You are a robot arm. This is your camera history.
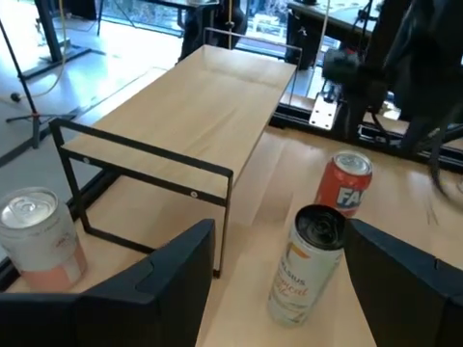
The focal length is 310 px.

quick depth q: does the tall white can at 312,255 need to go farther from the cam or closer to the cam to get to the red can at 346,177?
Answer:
farther
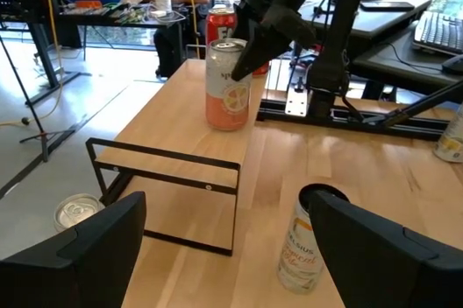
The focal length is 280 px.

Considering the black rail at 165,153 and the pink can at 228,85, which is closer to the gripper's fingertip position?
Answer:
black rail
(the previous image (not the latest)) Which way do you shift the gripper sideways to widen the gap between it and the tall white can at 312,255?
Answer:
left
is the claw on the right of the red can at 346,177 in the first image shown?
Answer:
No
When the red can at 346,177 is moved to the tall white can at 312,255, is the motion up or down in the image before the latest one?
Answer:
down
